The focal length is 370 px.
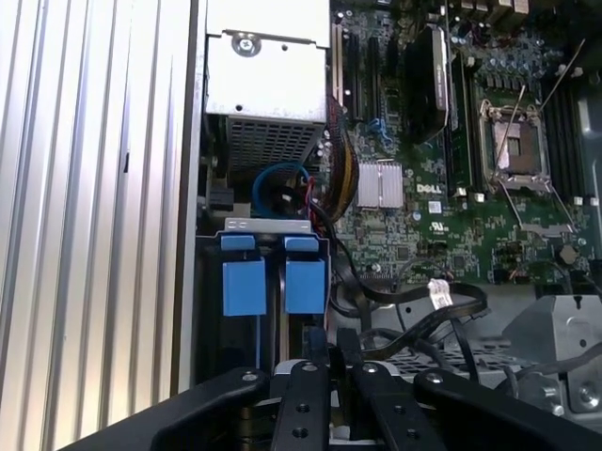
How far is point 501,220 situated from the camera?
372 mm

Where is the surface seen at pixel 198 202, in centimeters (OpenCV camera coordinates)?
(-5.3, -1.4, 19.2)

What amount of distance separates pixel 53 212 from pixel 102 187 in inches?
1.80

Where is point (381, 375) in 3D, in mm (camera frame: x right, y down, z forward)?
(24, 44, 112)

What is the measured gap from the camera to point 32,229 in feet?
1.030

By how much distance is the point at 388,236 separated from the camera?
0.346 meters

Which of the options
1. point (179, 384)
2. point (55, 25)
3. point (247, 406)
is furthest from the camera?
point (55, 25)

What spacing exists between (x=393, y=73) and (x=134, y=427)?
37.5 centimetres

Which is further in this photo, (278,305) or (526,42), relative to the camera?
(526,42)

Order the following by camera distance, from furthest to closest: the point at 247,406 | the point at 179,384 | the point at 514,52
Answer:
the point at 514,52, the point at 179,384, the point at 247,406

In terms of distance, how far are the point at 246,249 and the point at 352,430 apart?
0.316 feet

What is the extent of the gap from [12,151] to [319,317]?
0.311m

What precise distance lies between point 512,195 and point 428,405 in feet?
1.116

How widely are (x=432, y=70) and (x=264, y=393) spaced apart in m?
0.293

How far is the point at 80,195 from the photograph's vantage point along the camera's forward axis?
326mm

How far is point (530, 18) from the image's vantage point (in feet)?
1.332

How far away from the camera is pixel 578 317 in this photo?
0.278 meters

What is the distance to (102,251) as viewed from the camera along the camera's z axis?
1.059 feet

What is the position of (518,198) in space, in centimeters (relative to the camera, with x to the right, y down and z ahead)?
(22.3, -3.2, 38.0)

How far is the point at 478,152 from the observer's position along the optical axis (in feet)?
1.221

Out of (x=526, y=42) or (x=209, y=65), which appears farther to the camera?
(x=526, y=42)

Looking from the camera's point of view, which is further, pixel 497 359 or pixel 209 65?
pixel 497 359

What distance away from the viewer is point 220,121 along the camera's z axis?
0.631 ft
